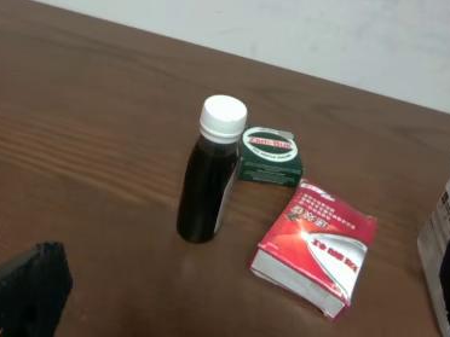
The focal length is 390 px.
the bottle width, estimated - 3.6 centimeters
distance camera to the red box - 26.8 centimeters
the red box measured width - 6.7 centimeters
